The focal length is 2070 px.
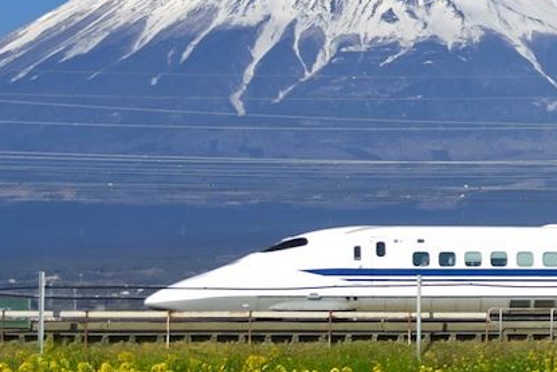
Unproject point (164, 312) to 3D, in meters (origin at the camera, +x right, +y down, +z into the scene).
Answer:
(-3.55, 3.93, 64.76)

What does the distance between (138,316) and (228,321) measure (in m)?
2.40

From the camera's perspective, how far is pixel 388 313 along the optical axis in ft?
204

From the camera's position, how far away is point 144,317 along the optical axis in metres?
53.6

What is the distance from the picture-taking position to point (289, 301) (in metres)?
64.7

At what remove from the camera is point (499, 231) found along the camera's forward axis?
65675 mm

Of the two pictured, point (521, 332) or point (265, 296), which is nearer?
point (521, 332)

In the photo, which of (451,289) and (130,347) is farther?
(451,289)

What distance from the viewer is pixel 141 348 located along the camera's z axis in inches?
1803

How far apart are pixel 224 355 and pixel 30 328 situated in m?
10.2

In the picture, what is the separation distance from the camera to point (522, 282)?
64.6 m

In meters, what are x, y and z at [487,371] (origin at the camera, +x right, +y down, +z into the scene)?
(3.81, 3.37, 37.66)

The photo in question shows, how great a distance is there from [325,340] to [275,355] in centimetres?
897

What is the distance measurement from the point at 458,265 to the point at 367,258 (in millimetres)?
2894

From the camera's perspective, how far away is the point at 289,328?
51.6 meters

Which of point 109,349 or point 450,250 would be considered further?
point 450,250

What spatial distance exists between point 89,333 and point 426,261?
16198 mm

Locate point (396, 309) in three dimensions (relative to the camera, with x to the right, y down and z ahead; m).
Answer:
(3.65, 3.81, 63.96)

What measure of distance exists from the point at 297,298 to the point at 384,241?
3.28m

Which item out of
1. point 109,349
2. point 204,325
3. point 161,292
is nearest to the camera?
point 109,349

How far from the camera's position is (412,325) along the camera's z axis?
172 ft

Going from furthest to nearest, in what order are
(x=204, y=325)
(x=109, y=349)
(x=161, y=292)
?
1. (x=161, y=292)
2. (x=204, y=325)
3. (x=109, y=349)

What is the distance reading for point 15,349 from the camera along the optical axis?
145 ft
